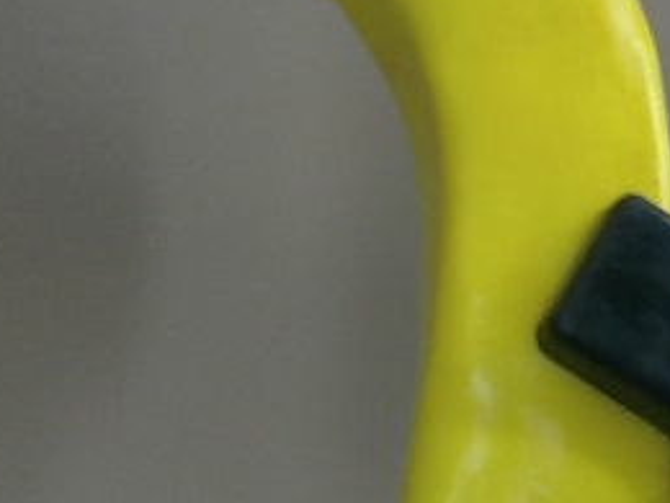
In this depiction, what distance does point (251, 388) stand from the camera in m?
0.52

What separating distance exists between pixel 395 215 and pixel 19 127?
7.64 inches

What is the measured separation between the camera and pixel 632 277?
0.464 feet

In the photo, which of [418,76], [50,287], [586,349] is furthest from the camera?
[50,287]

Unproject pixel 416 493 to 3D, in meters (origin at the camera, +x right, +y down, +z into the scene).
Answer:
(0.010, 0.030, 0.151)

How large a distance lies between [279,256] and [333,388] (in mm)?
69

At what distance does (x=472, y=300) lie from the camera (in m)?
0.15

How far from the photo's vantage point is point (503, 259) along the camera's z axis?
0.15 m

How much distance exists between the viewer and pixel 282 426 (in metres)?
0.53

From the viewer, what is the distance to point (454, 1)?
0.16 metres

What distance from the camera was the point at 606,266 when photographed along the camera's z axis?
143mm

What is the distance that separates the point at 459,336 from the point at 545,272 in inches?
0.53

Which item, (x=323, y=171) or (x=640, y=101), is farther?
(x=323, y=171)

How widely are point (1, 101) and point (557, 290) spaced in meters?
0.32

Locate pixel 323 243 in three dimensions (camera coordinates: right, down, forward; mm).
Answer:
(-5, -4, 538)

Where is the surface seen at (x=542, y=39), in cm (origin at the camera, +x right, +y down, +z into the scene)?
(2.8, -2.9, 15.9)

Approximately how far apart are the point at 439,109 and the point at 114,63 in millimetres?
315

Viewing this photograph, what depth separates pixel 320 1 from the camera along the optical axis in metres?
0.53

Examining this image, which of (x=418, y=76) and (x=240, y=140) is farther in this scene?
(x=240, y=140)

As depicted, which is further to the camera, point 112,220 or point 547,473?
point 112,220

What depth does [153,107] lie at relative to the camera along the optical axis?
470 millimetres

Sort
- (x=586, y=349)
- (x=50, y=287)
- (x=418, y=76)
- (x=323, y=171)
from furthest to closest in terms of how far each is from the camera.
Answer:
(x=323, y=171) > (x=50, y=287) > (x=418, y=76) > (x=586, y=349)

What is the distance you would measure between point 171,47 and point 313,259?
11.6cm
